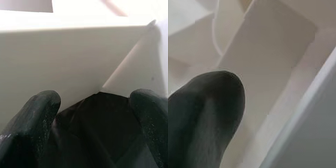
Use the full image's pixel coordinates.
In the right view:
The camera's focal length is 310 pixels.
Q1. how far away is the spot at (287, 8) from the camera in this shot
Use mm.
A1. 128 millimeters

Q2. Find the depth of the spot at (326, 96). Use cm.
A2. 7.2 centimeters

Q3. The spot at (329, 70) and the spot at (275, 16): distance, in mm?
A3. 65 millimeters

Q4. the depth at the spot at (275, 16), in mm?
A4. 129 millimeters

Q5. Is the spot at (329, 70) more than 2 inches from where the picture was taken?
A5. yep

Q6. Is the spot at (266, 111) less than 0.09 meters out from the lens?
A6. nope

